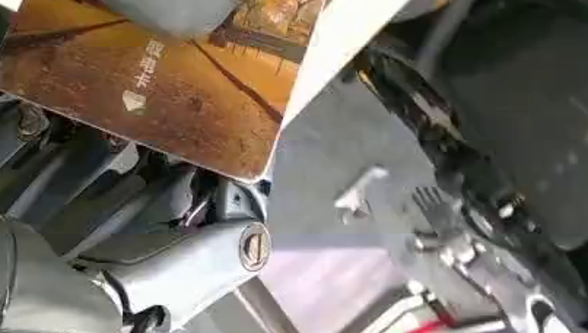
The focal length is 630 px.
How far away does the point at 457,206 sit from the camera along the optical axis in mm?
2164

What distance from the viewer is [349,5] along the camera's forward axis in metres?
0.61

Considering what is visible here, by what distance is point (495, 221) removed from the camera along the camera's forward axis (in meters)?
2.10

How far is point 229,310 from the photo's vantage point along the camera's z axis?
151.9 centimetres

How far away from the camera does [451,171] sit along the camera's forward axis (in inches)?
86.75

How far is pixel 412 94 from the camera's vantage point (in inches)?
91.75

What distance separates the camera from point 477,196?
2155mm
